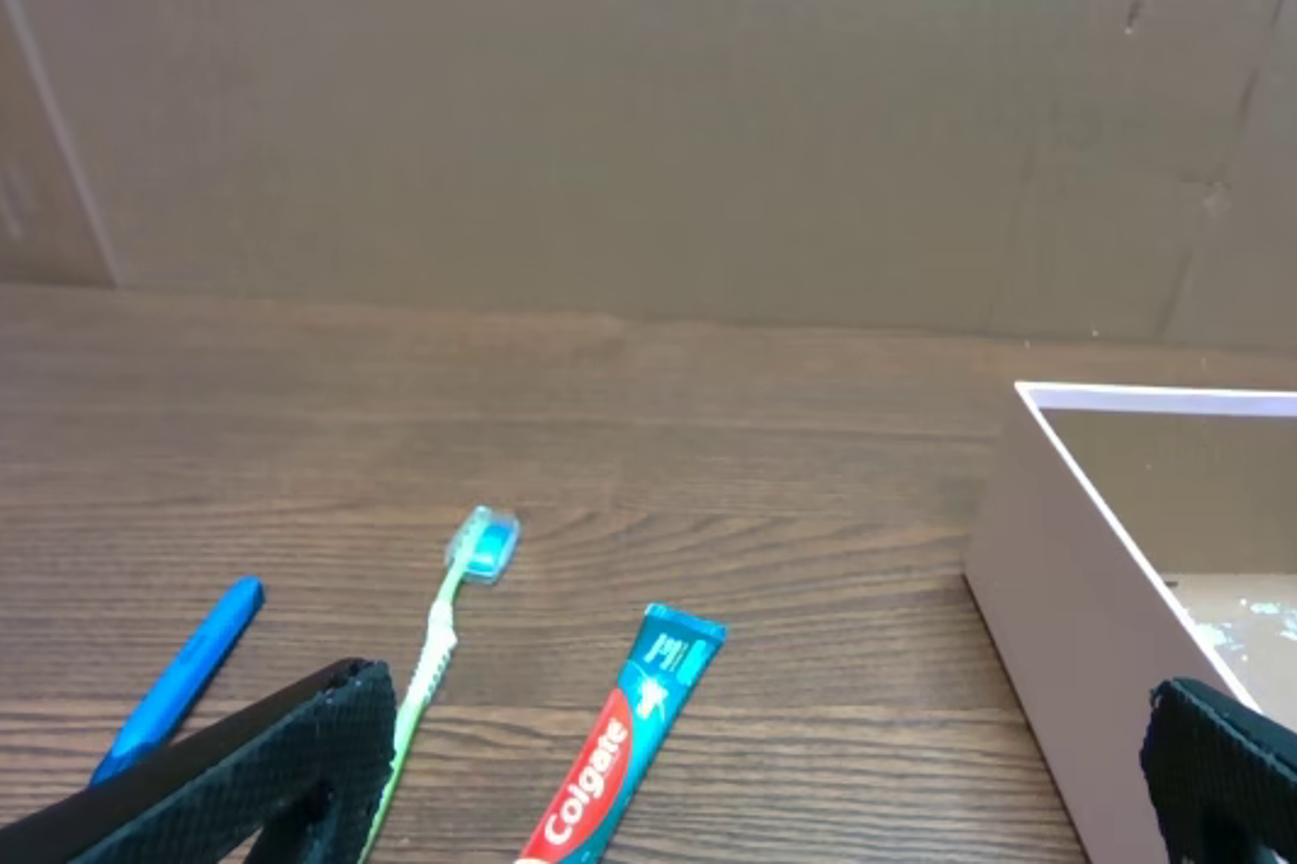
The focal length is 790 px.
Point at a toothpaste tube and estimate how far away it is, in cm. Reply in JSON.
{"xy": [680, 641], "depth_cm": 31.5}
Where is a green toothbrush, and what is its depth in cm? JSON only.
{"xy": [485, 539], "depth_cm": 35.8}
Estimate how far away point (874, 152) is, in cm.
55.4
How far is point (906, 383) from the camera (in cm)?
55.0
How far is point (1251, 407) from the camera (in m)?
0.34
